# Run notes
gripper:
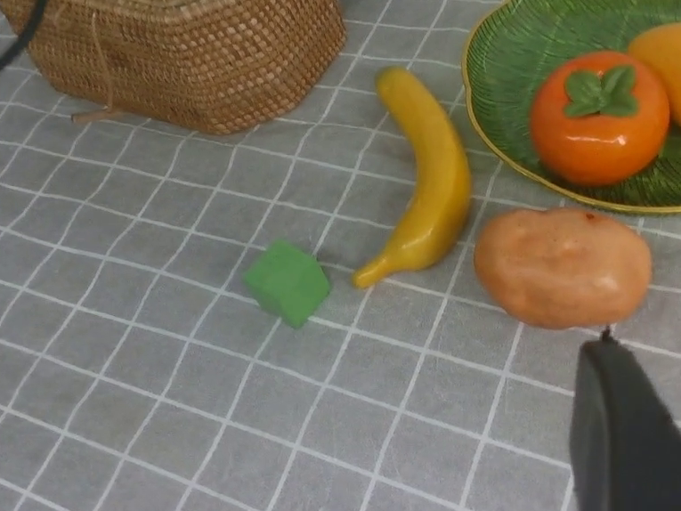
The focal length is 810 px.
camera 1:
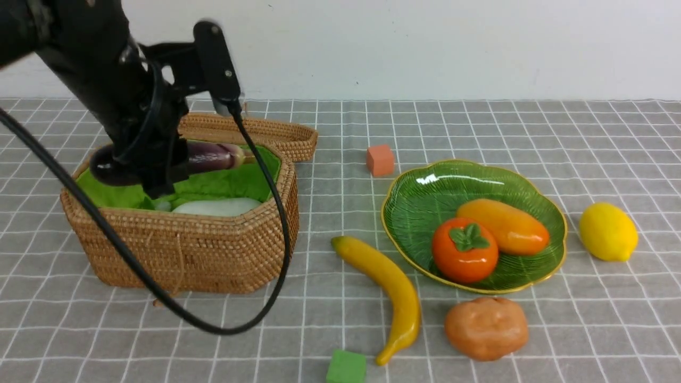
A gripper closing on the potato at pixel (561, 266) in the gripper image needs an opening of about 65 millimeters.
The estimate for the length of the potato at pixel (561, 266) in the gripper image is 93 millimeters.
